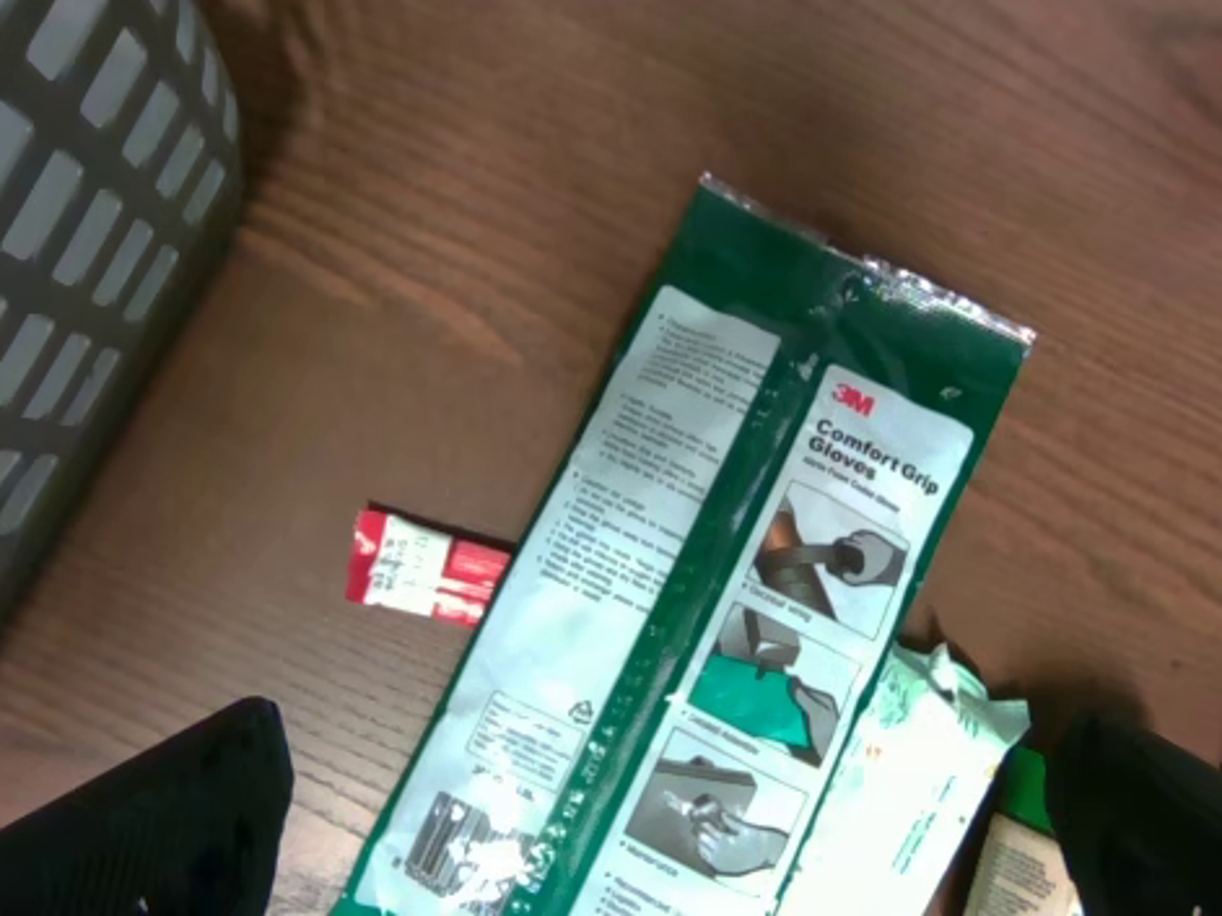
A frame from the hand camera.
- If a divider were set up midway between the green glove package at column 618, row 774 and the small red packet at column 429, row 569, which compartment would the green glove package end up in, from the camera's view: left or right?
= right
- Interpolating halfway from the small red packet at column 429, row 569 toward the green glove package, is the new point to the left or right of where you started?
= right
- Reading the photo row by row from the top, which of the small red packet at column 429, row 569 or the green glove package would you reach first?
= the small red packet
